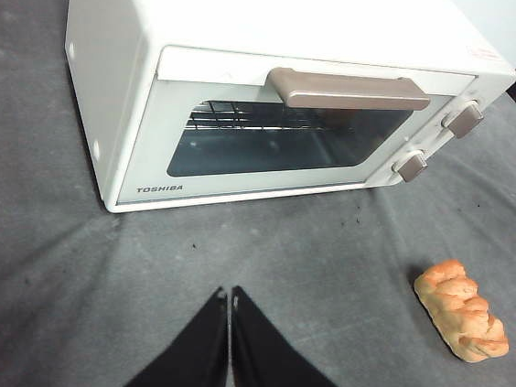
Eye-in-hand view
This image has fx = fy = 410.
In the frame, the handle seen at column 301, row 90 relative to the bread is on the left.
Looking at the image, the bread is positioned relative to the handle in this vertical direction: down.
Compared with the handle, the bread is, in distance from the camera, farther.
